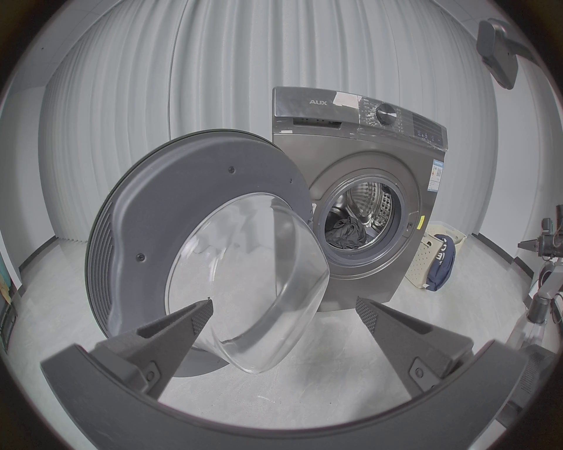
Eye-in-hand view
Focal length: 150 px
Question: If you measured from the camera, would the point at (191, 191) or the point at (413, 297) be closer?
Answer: The nearer one is the point at (191, 191).

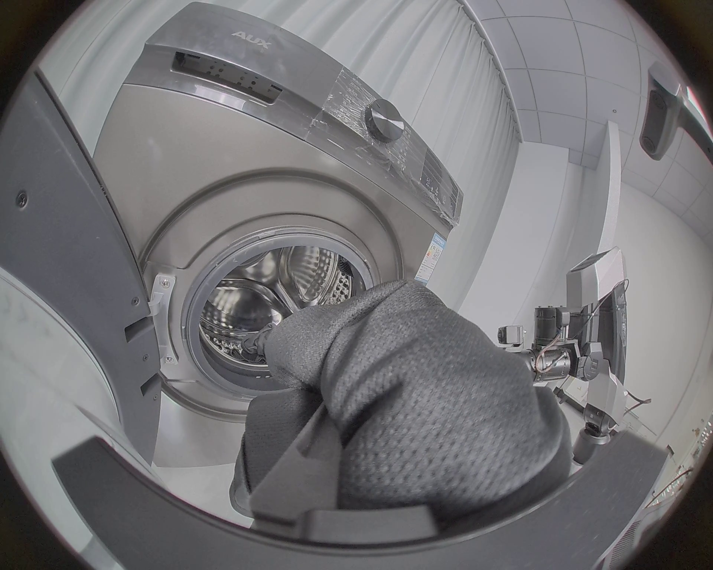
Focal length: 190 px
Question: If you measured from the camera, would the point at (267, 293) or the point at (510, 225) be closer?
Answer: The nearer one is the point at (267, 293).

